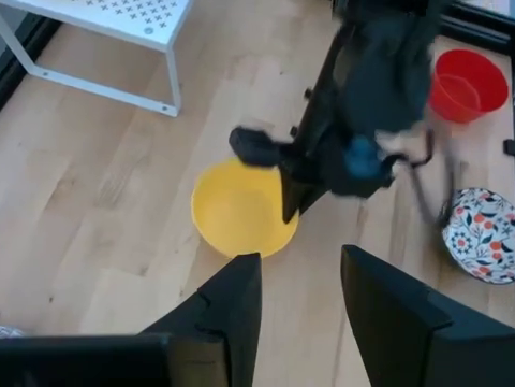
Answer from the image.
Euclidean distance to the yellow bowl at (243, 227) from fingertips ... 315 millimetres
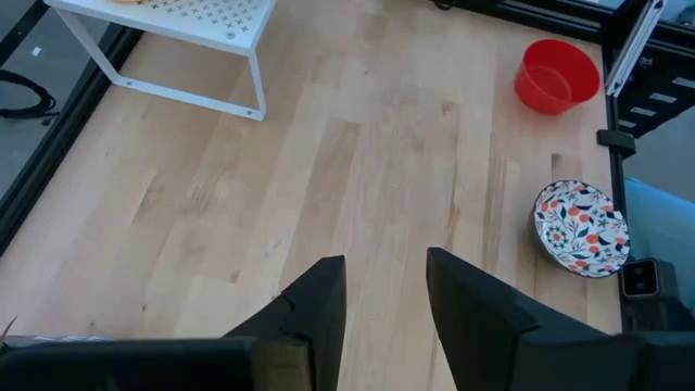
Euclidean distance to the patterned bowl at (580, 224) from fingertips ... 447 millimetres
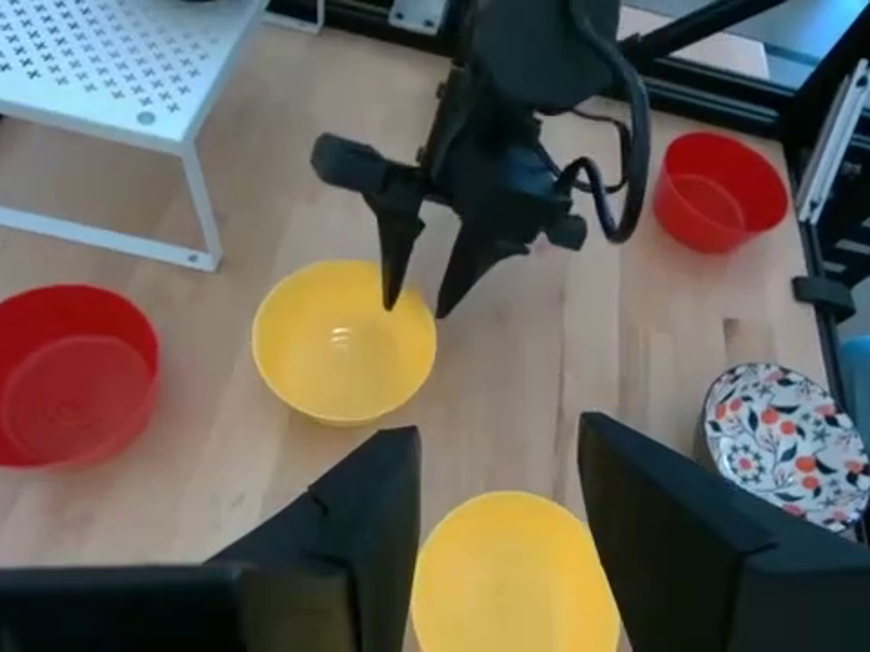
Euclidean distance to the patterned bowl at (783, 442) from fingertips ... 408 millimetres
